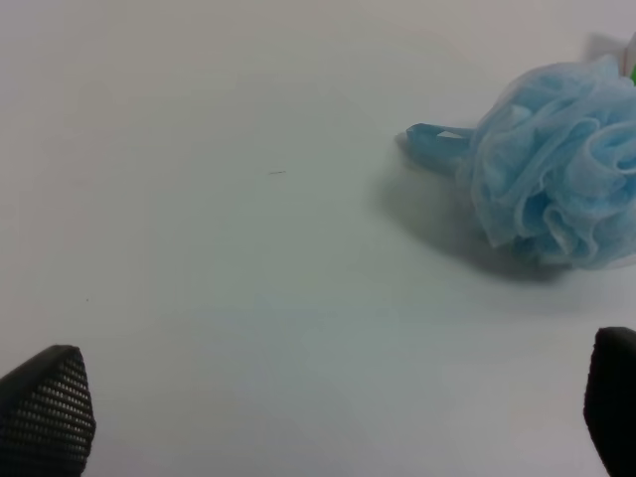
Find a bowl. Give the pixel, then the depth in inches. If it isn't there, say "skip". skip
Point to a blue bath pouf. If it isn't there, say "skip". column 556, row 164
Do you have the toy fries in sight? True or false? false
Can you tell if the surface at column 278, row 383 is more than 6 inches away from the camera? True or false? true
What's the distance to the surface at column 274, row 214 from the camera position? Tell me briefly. The camera is separated from the surface at column 274, row 214 by 17.1 inches.
